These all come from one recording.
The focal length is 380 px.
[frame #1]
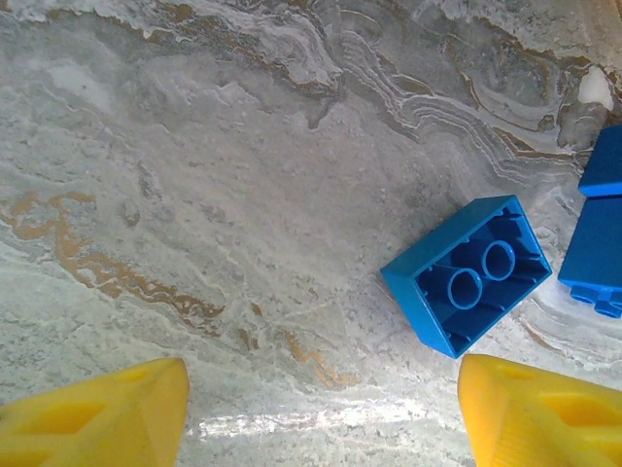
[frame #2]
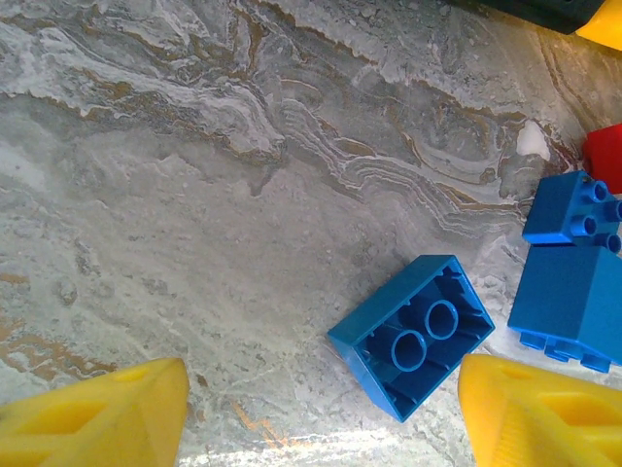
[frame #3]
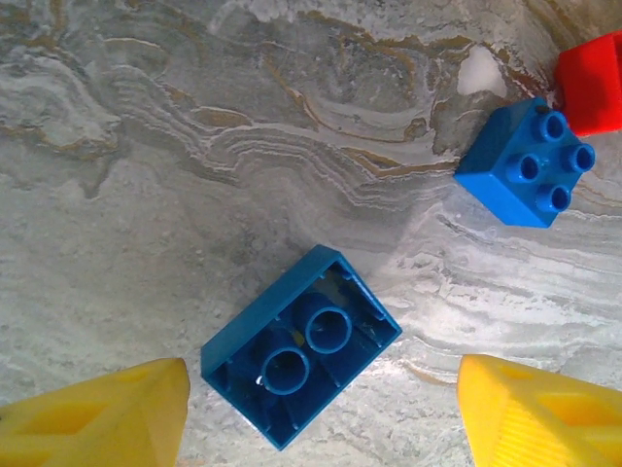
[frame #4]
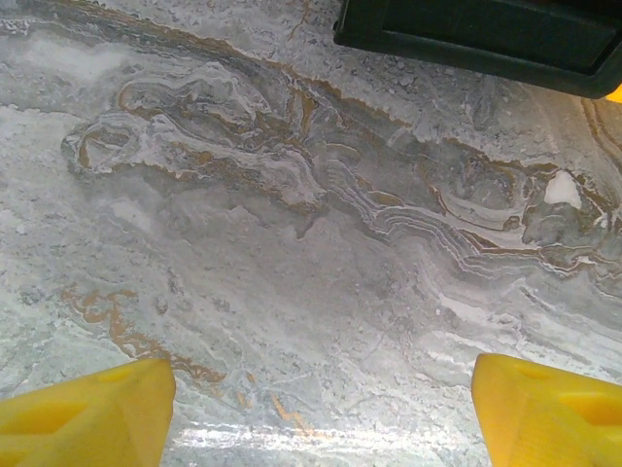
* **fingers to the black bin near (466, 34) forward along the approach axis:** 9.4 cm
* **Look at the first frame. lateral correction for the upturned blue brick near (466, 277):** right
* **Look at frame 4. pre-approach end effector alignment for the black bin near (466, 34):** right by 5.5 cm / up by 7.8 cm
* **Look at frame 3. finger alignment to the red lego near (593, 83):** right by 9.5 cm / up by 6.2 cm
